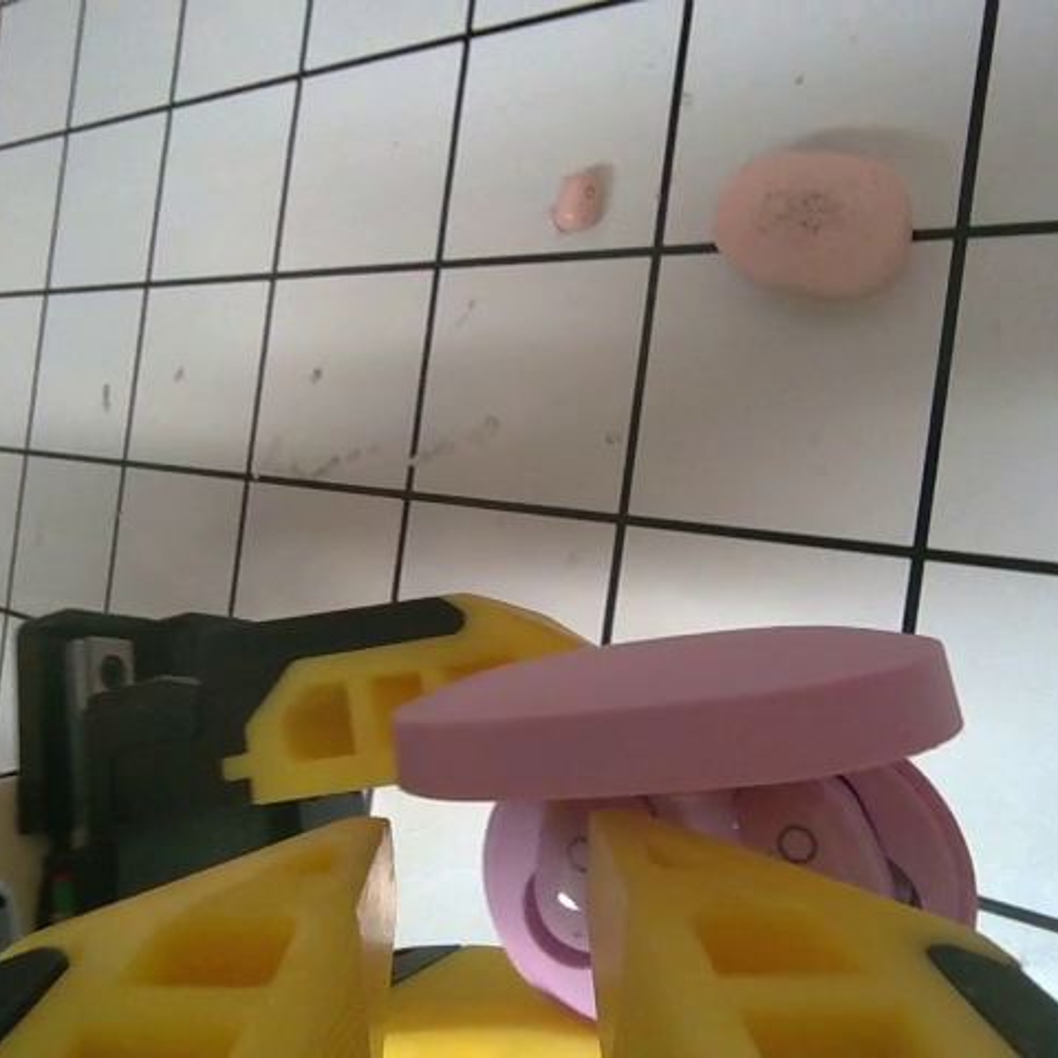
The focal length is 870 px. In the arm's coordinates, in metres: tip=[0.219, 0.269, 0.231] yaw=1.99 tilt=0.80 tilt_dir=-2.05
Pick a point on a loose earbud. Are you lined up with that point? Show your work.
Loose earbud: pixel (576, 199)
Going straight down, the gripper lands at: (587, 822)
Gap right in the image ≈ -0.084 m
Gap up in the image ≈ 0.192 m
Image right, in the arm's axes = (cos(yaw), sin(yaw)) = (cos(1.99), sin(1.99)) = (-0.407, 0.913)
Image up, in the arm's axes = (-sin(yaw), cos(yaw)) = (-0.913, -0.407)
Move = gap right × image right + gap up × image up = -0.084 × (-0.407, 0.913) + 0.192 × (-0.913, -0.407) = (-0.141, -0.155) m
Target = tip + move = (0.219, 0.269) + (-0.141, -0.155) = (0.078, 0.114) m
Distance to move = √((-0.141)² + (-0.155)²) = 0.210 m
Lined up (within 0.02 m)? 0.210 ≥ 0.02, so no
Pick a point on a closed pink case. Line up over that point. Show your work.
Closed pink case: pixel (814, 223)
Going straight down, the gripper lands at: (587, 822)
Gap right in the image ≈ 0.002 m
Gap up in the image ≈ 0.150 m
Image right, in the arm's axes = (cos(yaw), sin(yaw)) = (cos(1.99), sin(1.99)) = (-0.407, 0.913)
Image up, in the arm's axes = (-sin(yaw), cos(yaw)) = (-0.913, -0.407)
Move = gap right × image right + gap up × image up = 0.002 × (-0.407, 0.913) + 0.150 × (-0.913, -0.407) = (-0.138, -0.059) m
Target = tip + move = (0.219, 0.269) + (-0.138, -0.059) = (0.081, 0.210) m
Distance to move = √((-0.138)² + (-0.059)²) = 0.150 m
Lined up before the move (within 0.02 m)? 0.150 ≥ 0.02, so no
